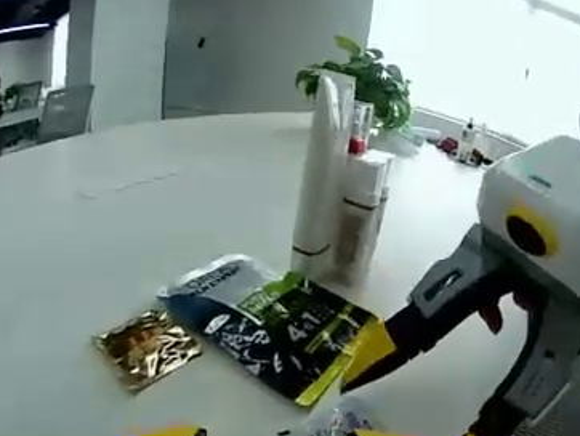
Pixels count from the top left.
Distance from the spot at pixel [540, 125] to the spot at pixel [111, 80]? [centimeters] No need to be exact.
324 centimeters
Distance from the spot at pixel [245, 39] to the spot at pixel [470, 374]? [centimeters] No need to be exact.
319 centimeters
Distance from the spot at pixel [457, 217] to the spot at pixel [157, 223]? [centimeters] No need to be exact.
49 centimeters
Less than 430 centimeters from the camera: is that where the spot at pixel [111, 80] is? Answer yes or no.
yes
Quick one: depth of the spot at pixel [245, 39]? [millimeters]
2808 millimeters
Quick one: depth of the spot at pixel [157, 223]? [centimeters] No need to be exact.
39 centimeters
